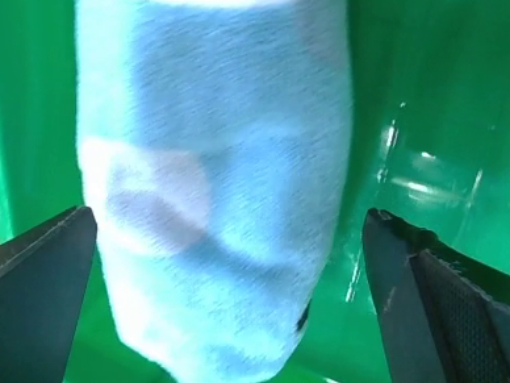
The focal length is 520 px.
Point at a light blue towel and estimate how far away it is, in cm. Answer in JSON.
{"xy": [214, 113], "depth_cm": 13.5}
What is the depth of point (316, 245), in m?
0.15
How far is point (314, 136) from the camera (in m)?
0.14
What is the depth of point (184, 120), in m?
0.14
